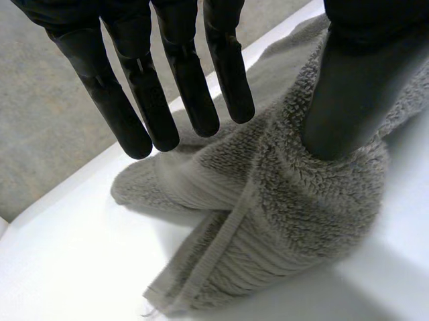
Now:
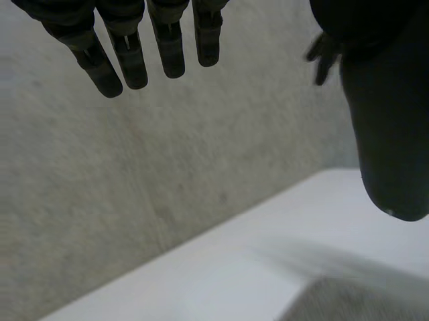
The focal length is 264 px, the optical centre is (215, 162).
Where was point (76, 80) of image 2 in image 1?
out of view
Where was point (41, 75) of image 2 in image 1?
out of view
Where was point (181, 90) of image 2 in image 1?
out of view
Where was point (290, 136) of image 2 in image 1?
out of view
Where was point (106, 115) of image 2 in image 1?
out of view
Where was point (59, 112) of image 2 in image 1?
out of view
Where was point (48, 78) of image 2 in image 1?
out of view
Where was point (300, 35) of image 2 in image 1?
out of view
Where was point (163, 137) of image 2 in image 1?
out of view
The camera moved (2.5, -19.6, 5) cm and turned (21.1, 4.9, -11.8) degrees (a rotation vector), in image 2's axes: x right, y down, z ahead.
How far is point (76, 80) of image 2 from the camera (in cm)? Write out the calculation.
Same point in image 1: out of view, so can't triangulate
Estimated depth ~ 60.0 cm
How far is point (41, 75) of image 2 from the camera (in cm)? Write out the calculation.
Same point in image 1: out of view, so can't triangulate
Estimated depth ~ 57.0 cm
